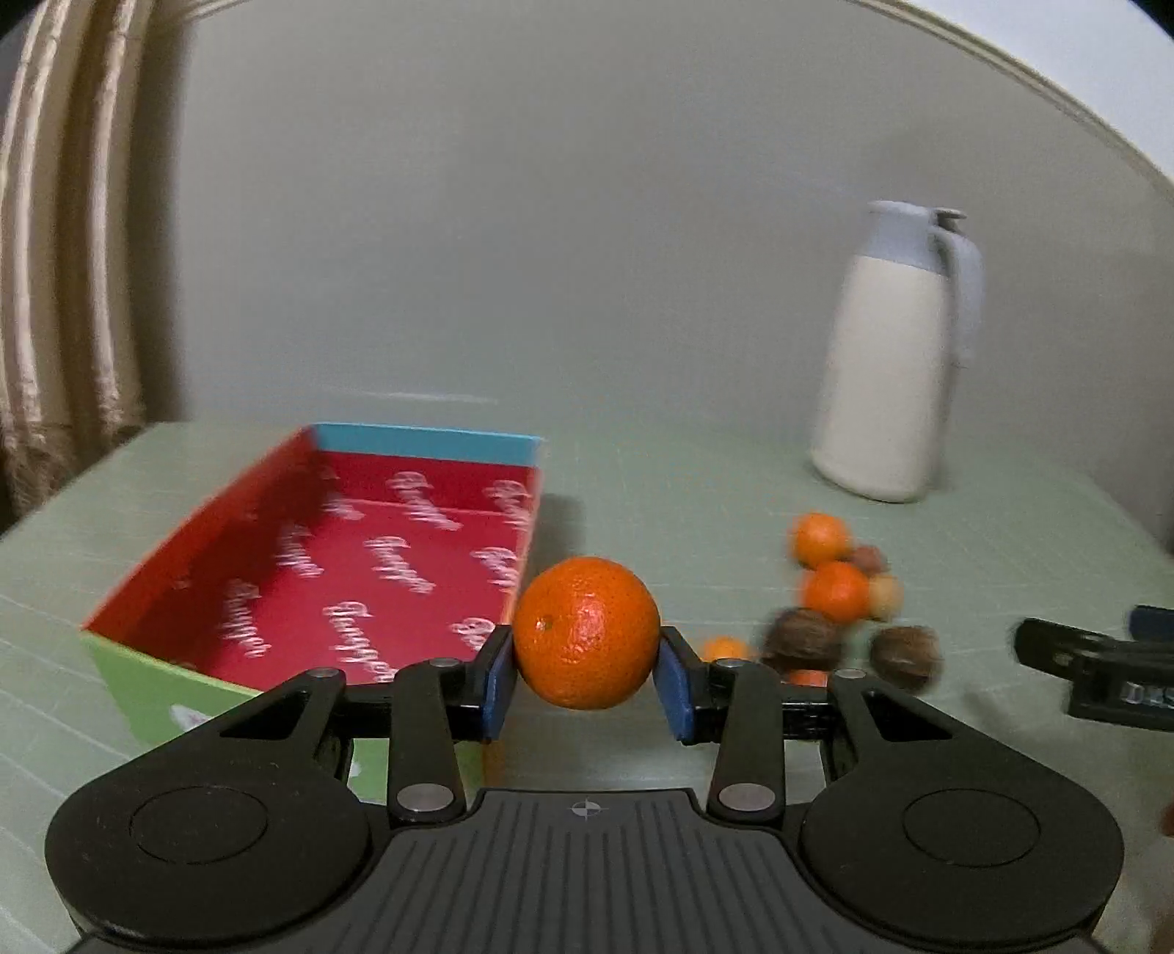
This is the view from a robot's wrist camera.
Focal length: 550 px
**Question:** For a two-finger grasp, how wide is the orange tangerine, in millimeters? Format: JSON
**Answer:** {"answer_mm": 34}

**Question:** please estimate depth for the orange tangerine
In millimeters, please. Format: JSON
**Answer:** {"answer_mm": 116}

